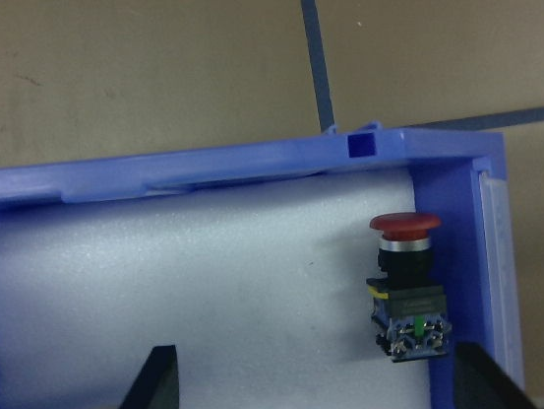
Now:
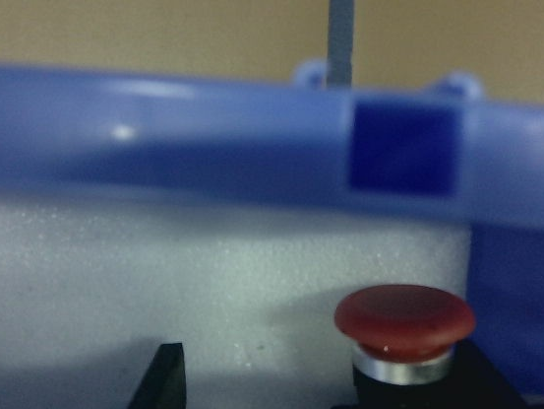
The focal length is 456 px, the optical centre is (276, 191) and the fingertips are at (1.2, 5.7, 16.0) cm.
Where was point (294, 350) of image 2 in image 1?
[330, 262]
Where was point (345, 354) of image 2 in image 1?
[362, 258]
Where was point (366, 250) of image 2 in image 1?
[357, 201]
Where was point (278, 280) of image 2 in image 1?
[314, 225]
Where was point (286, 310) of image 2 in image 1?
[321, 241]
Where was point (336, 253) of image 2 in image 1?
[342, 205]
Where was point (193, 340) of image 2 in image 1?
[273, 266]
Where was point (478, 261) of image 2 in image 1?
[418, 196]
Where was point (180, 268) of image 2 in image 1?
[259, 228]
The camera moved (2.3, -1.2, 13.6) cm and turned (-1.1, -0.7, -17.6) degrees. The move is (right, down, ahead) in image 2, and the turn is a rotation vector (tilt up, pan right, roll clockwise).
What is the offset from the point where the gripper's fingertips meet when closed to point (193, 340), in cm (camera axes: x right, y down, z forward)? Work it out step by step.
Same point in image 1: (273, 266)
Lens distortion: small
With the camera's turn undone = (273, 266) rotated by (1.1, 0.7, 17.6) degrees = (257, 254)
Shift in y = 254 - 340 = -86 px
Pixels from centre = 254 - 191 = 63 px
Depth = (focal length × move down - pixels from centre × move ahead) / shift = (456 × (-1.2) - 63 × 13.6) / (-86) = (-547.2 - 856.8) / (-86) = -1404 / (-86) = 16.3 cm
Right of the camera = (x - centre x) × depth / focal length = (193 - 276) × 16.3 / 456 = -3.0 cm
Down from the camera = (y - centre y) × depth / focal length = (340 - 191) × 16.3 / 456 = 5.3 cm
Offset = (right, down, depth) - fingertips = (-3.0, 5.3, 16.3) - (1.2, 5.7, 16.0) = (-4.2, -0.4, 0.3) cm
Would closing now pinch that exact spot? maybe
